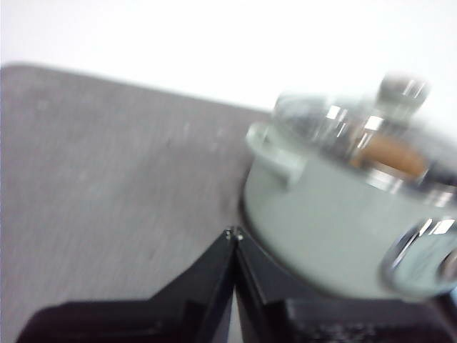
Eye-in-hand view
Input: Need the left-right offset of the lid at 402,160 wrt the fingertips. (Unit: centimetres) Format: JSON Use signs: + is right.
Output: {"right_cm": 22.1}
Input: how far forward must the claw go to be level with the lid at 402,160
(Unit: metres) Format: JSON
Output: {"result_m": 0.290}
